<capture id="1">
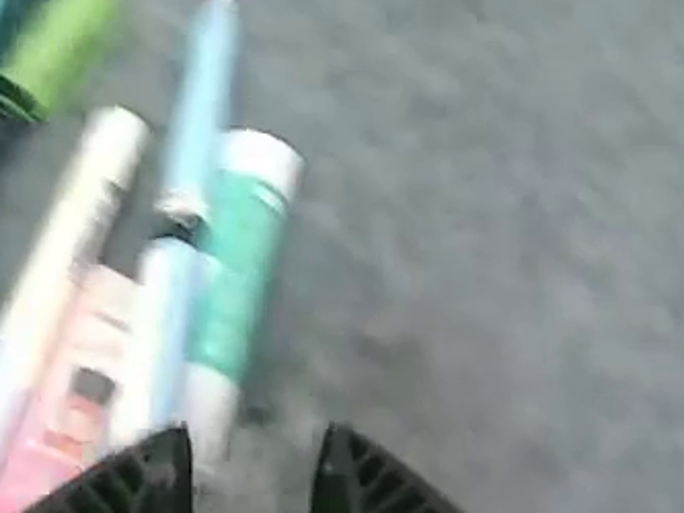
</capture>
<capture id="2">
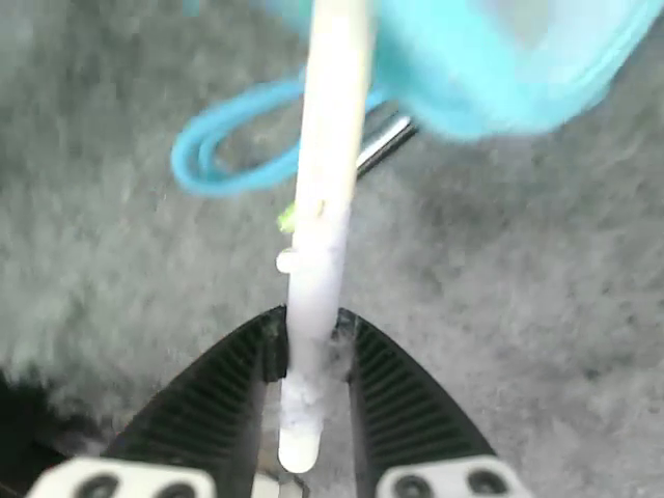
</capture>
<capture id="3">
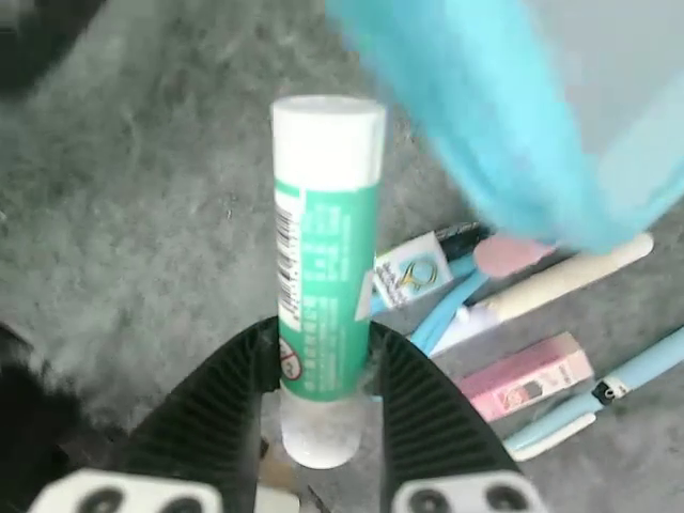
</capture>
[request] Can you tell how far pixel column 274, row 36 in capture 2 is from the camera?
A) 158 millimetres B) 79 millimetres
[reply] A) 158 millimetres
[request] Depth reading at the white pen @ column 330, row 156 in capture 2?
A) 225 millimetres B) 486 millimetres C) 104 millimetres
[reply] C) 104 millimetres
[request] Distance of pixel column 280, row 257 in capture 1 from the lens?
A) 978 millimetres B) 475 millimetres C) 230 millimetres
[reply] C) 230 millimetres
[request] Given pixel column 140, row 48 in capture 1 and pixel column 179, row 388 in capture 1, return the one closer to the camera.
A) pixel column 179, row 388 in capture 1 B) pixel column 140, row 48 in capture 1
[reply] A) pixel column 179, row 388 in capture 1
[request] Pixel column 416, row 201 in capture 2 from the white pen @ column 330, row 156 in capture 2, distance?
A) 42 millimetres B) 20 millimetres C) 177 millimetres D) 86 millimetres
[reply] D) 86 millimetres
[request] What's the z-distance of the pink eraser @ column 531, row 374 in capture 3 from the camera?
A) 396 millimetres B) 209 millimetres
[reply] B) 209 millimetres
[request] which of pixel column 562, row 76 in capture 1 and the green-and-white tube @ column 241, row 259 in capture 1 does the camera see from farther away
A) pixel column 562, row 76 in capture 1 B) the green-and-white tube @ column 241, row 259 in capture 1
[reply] A) pixel column 562, row 76 in capture 1
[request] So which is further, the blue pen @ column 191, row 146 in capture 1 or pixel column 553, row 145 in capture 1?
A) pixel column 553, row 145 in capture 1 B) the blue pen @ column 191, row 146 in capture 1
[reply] A) pixel column 553, row 145 in capture 1
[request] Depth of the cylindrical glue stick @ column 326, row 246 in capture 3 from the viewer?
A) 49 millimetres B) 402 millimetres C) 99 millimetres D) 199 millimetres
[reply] C) 99 millimetres
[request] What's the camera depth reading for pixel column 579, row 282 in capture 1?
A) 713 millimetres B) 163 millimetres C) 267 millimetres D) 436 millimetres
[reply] C) 267 millimetres
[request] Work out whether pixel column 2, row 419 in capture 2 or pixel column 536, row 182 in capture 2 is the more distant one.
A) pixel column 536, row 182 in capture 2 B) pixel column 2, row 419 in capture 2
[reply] B) pixel column 2, row 419 in capture 2
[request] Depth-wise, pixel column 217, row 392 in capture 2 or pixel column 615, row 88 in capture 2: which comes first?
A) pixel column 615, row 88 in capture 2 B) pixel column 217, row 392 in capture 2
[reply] B) pixel column 217, row 392 in capture 2
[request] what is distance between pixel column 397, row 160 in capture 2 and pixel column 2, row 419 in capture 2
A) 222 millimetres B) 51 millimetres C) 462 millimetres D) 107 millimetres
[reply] A) 222 millimetres
